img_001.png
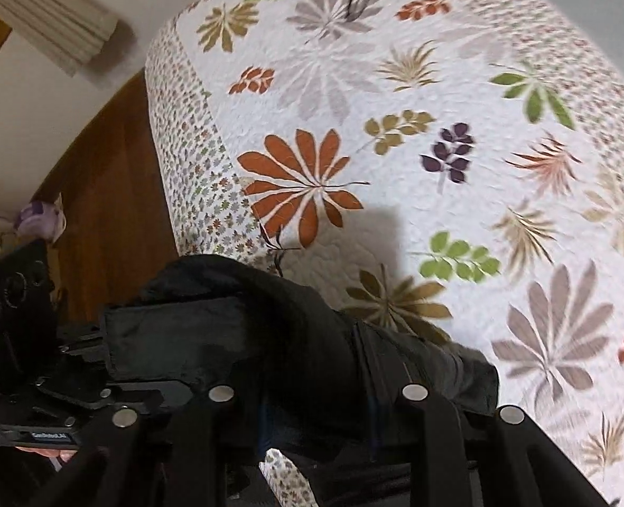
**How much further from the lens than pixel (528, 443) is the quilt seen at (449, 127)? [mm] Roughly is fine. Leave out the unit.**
319

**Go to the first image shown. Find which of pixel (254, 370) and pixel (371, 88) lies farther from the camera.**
pixel (371, 88)

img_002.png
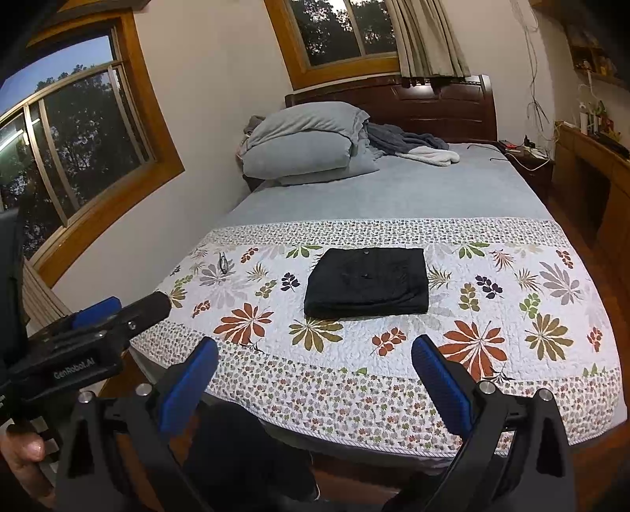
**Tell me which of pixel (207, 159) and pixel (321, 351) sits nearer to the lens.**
pixel (321, 351)

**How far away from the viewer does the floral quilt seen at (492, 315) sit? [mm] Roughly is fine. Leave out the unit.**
459

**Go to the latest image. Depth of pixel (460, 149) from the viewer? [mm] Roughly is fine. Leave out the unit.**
1361

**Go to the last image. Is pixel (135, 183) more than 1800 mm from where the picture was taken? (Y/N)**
N

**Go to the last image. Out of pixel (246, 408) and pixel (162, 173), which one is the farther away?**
pixel (162, 173)

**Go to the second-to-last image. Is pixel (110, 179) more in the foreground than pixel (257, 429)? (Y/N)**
N

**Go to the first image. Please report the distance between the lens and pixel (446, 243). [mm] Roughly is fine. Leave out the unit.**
359

